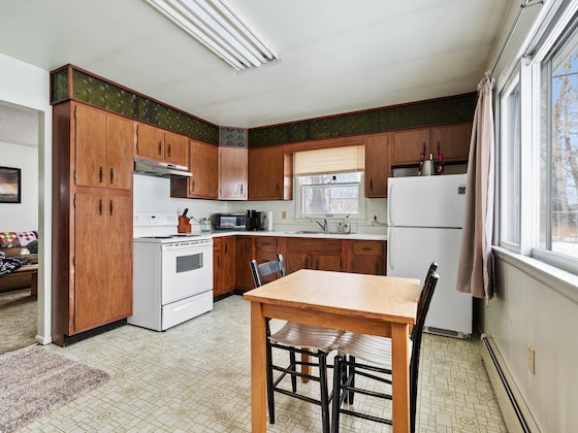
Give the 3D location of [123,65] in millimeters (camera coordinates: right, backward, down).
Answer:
(-1450, -2644, -1319)

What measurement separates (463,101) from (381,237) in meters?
1.70

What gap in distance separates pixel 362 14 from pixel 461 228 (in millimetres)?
1948

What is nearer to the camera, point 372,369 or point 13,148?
point 372,369

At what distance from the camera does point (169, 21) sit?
6.74 feet

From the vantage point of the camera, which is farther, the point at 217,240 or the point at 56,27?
the point at 217,240

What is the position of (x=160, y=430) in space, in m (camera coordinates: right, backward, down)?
(-0.69, -1.63, 1.15)

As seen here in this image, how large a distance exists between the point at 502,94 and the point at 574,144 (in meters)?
1.23

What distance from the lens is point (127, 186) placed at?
3139 millimetres

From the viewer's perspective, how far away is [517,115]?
223 cm

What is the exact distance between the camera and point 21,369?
223cm

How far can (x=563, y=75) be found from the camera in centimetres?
157

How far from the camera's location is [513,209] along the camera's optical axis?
236 centimetres

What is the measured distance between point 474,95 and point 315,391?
3296mm

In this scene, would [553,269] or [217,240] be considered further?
[217,240]

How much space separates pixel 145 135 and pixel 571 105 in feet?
11.3

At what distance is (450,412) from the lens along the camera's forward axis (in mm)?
1857

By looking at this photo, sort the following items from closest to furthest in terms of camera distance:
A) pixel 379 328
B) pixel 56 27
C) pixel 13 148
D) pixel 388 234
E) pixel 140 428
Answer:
pixel 379 328 < pixel 140 428 < pixel 56 27 < pixel 388 234 < pixel 13 148

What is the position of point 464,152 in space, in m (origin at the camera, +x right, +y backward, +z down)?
(1.89, -3.45, -0.69)

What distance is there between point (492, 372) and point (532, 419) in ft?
2.32

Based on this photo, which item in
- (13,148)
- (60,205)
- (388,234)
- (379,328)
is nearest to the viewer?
(379,328)

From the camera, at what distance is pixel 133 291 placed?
3.19 metres

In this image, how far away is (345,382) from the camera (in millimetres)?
1744
